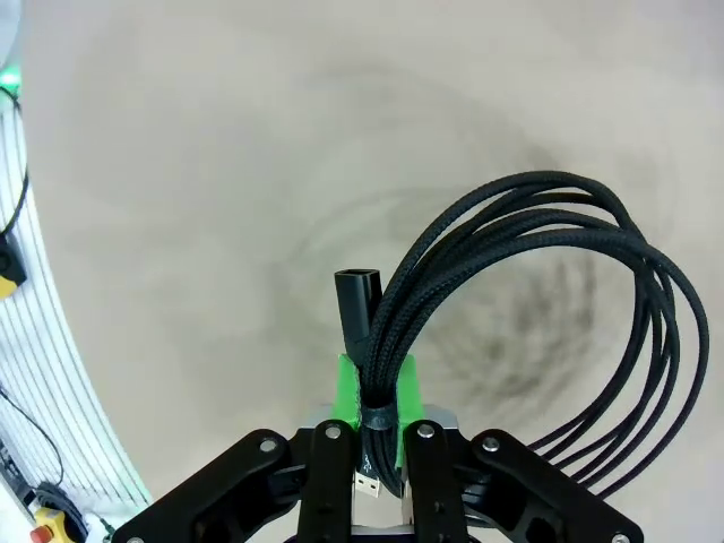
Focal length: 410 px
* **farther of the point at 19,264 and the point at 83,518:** The point at 83,518
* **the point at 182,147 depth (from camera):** 18.9 cm
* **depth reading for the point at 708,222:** 17.3 cm
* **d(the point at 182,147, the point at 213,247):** 5.5 cm
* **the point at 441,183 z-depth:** 18.4 cm
